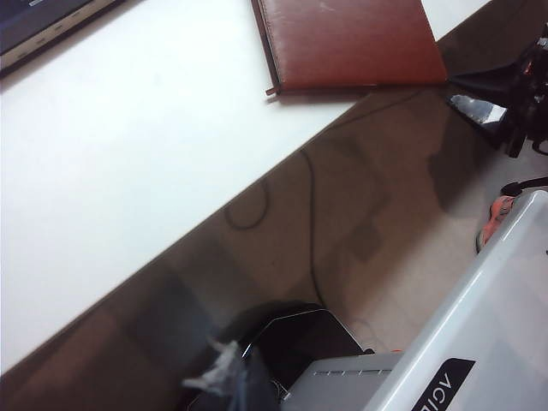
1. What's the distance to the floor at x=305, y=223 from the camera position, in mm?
About 1202 millimeters.
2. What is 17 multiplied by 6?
17 multiplied by 6 is 102.
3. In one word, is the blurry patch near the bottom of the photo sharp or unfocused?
Unfocused
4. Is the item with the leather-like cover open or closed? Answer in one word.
Closed
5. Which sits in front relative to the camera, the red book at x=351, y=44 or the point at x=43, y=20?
The point at x=43, y=20.
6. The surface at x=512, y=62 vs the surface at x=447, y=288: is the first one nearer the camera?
Yes.
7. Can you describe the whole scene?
A white tabletop fills the upper left, with a reddish-brown, leather-like book or folder at its edge and part of a dark device in the corner. Below is a brownish floor with a thin dark cable on it. Black and grey objects sit at the bottom, and a pale panel with a black label is at the lower right.
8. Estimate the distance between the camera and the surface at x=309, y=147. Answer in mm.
About 1291 millimeters.
